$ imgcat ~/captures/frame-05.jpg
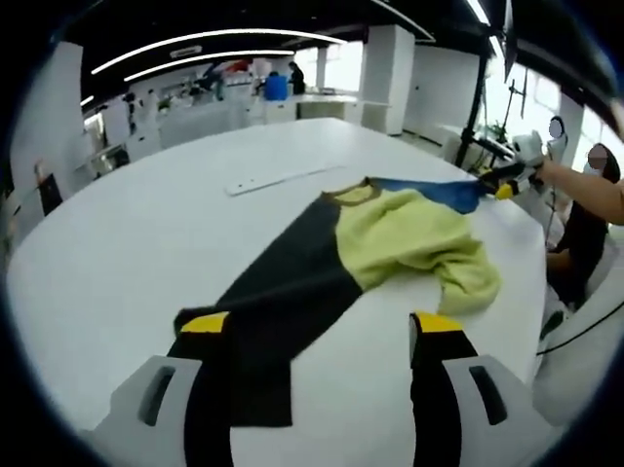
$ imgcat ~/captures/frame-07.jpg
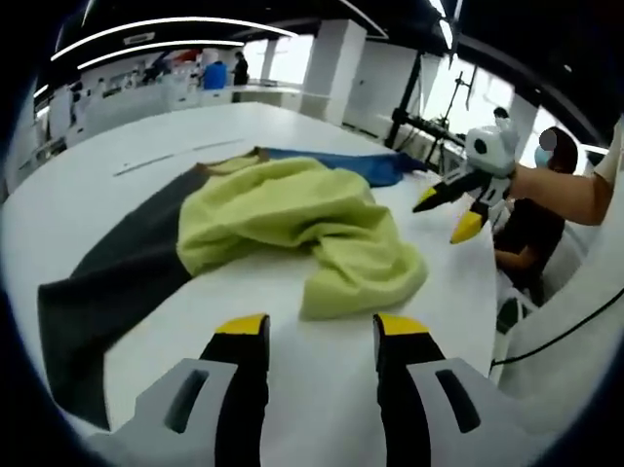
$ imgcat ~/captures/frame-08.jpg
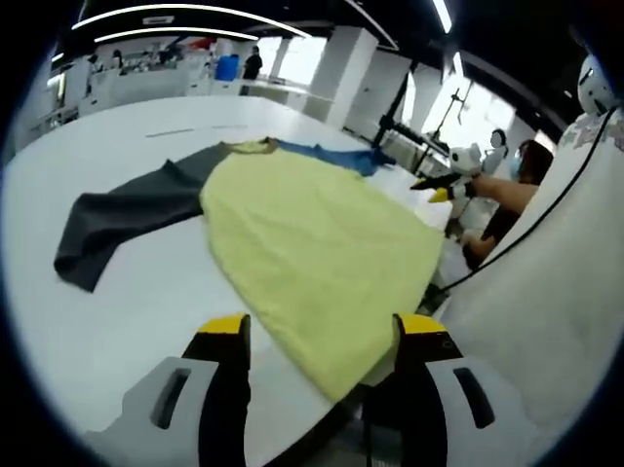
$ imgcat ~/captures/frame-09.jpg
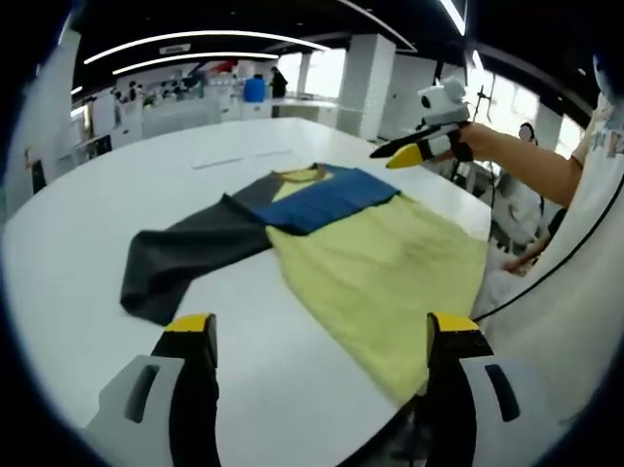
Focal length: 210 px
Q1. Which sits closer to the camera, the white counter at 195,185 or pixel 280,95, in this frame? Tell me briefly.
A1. The white counter at 195,185, it seems.

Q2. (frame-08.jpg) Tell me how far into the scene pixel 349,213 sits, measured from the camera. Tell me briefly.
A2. Estimated at 31.9 cm.

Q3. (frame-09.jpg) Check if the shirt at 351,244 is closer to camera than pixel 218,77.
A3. yes

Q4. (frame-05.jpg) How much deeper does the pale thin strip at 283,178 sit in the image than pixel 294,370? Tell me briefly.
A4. Roughly 28.2 cm farther from the camera.

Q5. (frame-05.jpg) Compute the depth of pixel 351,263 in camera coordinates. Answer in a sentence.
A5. It's about 25.4 cm away.

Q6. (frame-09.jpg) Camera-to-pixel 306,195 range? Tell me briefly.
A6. Maybe 37.2 cm.

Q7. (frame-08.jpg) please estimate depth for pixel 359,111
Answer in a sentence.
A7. The camera is 435.9 cm from pixel 359,111.

